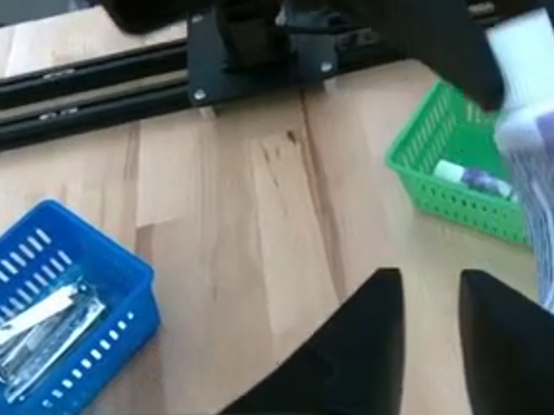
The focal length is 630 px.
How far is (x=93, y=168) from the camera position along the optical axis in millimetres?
536

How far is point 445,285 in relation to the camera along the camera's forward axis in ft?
1.30

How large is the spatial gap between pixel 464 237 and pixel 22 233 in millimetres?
294

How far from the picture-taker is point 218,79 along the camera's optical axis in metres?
0.53

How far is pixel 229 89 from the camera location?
1.714ft

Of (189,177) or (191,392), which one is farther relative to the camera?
(189,177)

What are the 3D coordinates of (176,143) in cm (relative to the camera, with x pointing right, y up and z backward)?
(-8.0, 5.3, -53.2)

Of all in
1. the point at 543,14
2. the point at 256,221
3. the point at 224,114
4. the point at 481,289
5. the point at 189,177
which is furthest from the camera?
the point at 224,114

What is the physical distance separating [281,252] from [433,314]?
116 millimetres

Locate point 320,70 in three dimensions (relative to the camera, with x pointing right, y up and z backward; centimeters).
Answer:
(3.7, 11.3, -51.2)

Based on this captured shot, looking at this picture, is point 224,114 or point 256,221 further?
point 224,114

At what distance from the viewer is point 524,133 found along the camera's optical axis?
12.6 cm

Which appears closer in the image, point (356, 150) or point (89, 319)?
point (89, 319)

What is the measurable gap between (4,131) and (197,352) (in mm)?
282

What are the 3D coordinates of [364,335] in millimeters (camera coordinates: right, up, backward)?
(11, -16, -78)

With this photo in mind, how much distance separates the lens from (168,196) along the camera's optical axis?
19.62 inches

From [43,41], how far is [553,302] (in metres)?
0.63

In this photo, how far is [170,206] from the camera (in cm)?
49.2

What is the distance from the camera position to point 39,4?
2354 millimetres

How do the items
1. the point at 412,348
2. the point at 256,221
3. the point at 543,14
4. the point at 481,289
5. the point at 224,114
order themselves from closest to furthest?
the point at 481,289
the point at 543,14
the point at 412,348
the point at 256,221
the point at 224,114

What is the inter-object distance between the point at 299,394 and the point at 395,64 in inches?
19.62

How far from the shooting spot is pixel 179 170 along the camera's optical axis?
513mm

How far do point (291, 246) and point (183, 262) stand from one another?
0.08 meters
